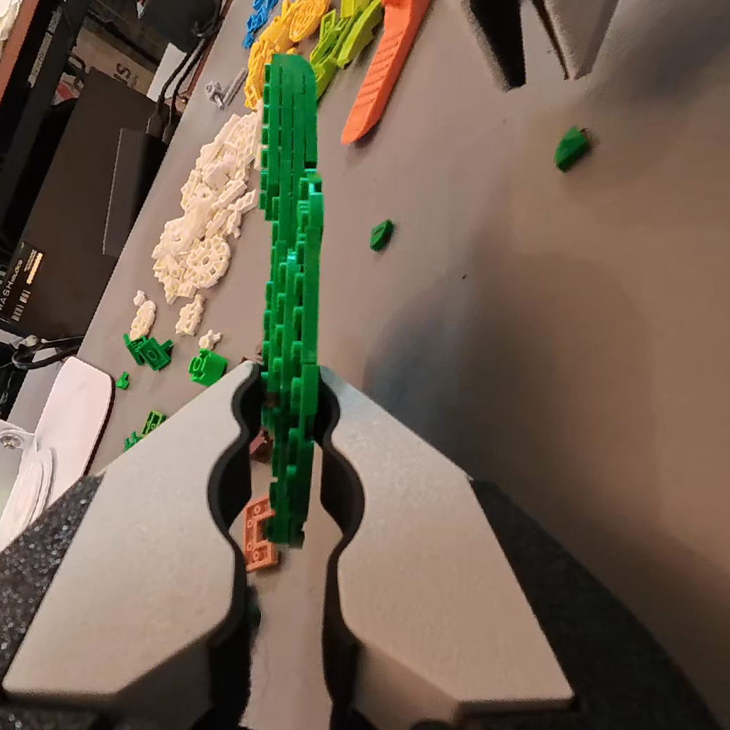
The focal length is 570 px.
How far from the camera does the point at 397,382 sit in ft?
0.563

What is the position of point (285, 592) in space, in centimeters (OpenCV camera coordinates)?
(-2.6, 7.2, 17.0)

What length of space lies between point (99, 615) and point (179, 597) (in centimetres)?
1.0

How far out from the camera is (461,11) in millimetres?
147

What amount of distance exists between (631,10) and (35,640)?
190 mm

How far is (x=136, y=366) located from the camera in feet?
1.115

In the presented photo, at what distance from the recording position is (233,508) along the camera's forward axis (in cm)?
10.1

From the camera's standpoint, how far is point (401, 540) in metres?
0.083

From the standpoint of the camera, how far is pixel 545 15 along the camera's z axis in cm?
13.9

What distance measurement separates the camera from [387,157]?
0.221 metres

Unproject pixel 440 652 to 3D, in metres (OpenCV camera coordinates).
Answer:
(0.008, 0.035, 0.067)

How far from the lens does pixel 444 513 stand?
3.49 inches

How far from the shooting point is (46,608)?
0.064 meters

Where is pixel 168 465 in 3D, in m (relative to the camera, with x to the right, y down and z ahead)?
(-0.034, 0.018, 0.092)
